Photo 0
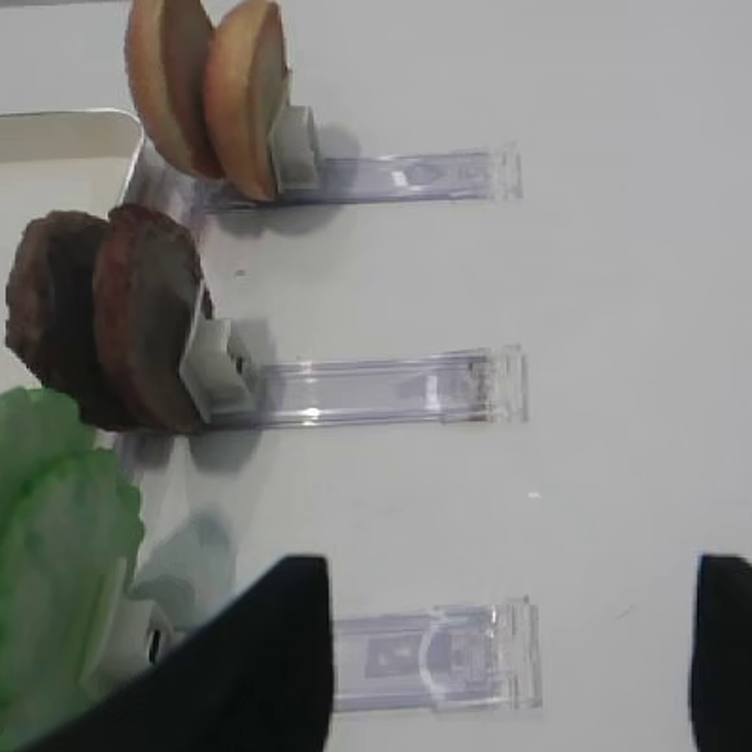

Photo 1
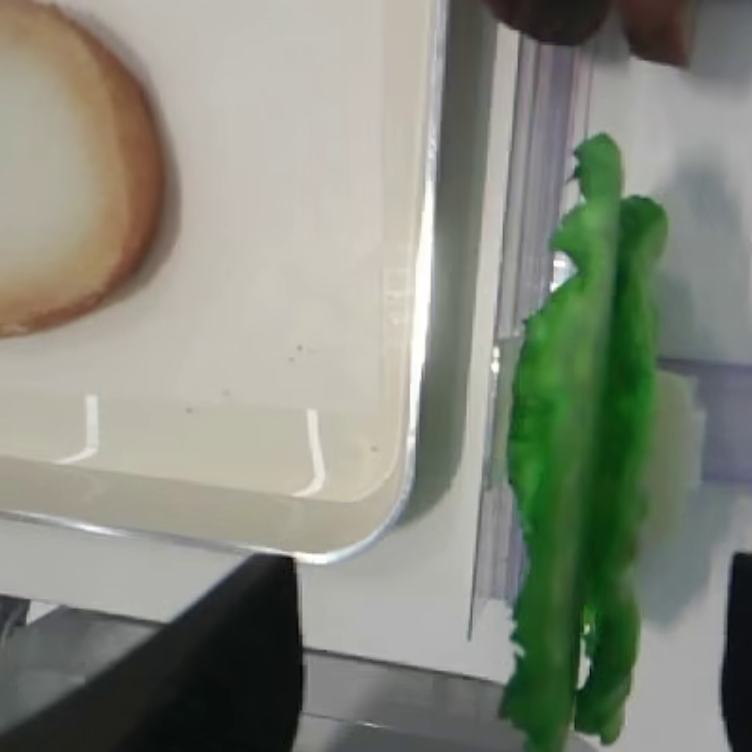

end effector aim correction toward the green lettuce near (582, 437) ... 11 mm right, then 14 mm up
